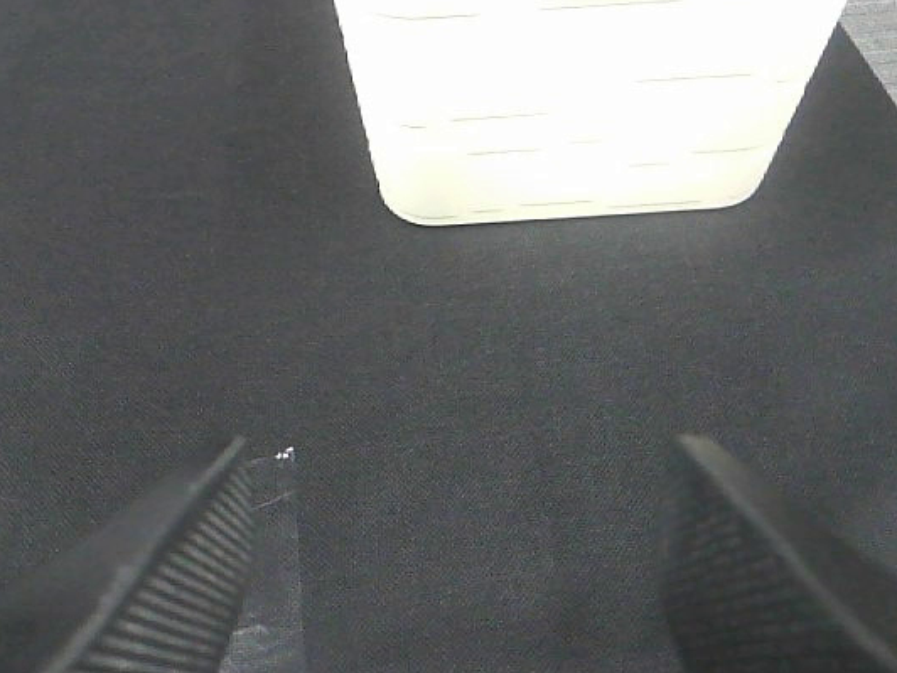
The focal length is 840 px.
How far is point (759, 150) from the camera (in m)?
0.423
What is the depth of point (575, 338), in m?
0.412
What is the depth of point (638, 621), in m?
0.331
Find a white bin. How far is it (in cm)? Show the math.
Location: (557, 59)
Endpoints: (349, 64), (815, 64)
Apparent size = 815 - 349 = 466 px
Actual size ≈ 20.6 cm
Depth = focal length × actual size / apparent size = 840 × 20.6 / 466 = 37.1 cm
